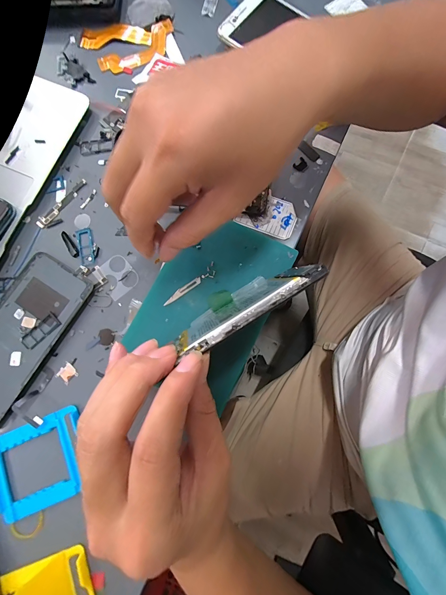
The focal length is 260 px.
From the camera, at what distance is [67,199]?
0.280 metres

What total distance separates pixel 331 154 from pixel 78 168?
0.271 metres

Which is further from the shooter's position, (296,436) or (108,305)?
(296,436)

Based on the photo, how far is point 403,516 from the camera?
24.3 centimetres

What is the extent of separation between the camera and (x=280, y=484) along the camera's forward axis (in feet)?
1.329

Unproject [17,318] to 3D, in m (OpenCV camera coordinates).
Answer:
(-0.197, 0.020, 0.253)

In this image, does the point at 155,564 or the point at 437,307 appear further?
the point at 437,307

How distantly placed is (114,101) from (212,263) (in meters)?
0.229

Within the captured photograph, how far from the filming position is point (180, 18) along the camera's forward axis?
1.037 feet

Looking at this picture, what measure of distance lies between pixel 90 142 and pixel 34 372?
0.245 metres

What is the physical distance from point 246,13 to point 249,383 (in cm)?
91.3

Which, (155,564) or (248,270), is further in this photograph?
(248,270)

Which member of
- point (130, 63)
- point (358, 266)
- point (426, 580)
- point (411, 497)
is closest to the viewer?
point (426, 580)

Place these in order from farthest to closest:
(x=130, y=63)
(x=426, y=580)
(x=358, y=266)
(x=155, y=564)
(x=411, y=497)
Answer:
(x=358, y=266)
(x=130, y=63)
(x=411, y=497)
(x=426, y=580)
(x=155, y=564)

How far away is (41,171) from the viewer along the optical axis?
0.915 ft

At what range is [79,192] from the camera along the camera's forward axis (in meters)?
0.280

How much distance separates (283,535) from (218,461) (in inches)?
38.46

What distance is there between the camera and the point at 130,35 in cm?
31.3

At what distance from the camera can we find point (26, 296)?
0.259 meters

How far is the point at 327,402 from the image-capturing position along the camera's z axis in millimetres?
441

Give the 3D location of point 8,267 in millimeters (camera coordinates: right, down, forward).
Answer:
(-217, -31, 268)

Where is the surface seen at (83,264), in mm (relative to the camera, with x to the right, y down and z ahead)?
(-140, -33, 265)

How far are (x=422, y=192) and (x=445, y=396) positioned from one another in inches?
43.53
